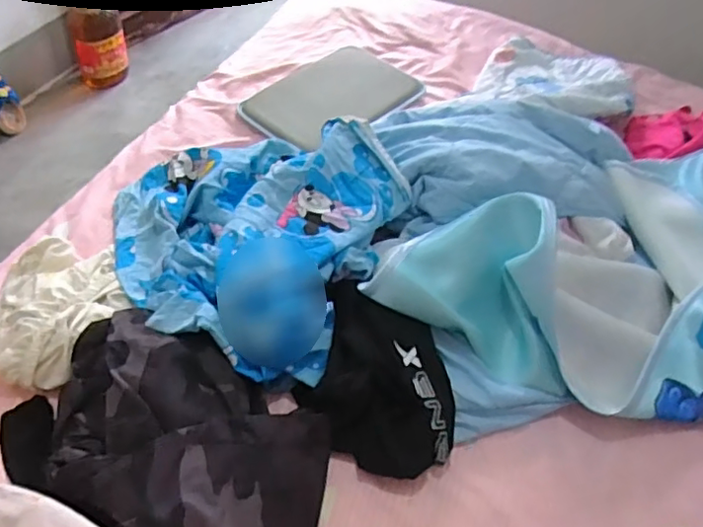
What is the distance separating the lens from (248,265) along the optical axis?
31.77 inches

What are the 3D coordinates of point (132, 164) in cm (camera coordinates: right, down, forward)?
(-42.2, -19.2, 115.1)

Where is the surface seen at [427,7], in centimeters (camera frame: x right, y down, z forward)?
(19.8, -67.7, 162.6)

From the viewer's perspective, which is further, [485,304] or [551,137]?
[551,137]

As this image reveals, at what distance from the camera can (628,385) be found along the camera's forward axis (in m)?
0.89

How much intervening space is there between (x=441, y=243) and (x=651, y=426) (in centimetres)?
38.5

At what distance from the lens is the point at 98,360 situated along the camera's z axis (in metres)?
0.78

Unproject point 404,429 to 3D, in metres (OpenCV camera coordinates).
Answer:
(0.068, 0.215, 0.792)

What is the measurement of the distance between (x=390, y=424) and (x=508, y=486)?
0.18 metres

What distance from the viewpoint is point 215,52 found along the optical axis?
7.689ft

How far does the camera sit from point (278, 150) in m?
1.13

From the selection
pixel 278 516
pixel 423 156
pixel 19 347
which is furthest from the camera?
pixel 423 156

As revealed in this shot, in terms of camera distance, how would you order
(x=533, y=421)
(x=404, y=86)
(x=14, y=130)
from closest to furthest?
(x=533, y=421)
(x=404, y=86)
(x=14, y=130)

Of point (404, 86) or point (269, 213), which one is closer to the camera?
point (269, 213)

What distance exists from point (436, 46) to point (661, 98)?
555 millimetres

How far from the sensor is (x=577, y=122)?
1.17 meters

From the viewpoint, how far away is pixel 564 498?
2.652 feet

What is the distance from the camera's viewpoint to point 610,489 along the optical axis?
0.83 metres

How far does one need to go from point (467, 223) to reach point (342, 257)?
202 millimetres

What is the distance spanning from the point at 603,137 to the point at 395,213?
461mm

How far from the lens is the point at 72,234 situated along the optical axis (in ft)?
3.24

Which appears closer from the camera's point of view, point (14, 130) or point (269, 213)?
point (269, 213)

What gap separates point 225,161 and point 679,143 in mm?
913
